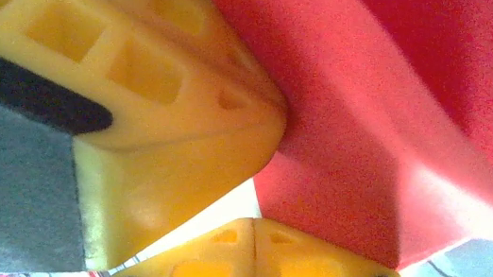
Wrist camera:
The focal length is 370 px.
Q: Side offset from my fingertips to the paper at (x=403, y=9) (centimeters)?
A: right 2.0 centimeters
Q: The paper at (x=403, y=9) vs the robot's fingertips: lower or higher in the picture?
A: higher
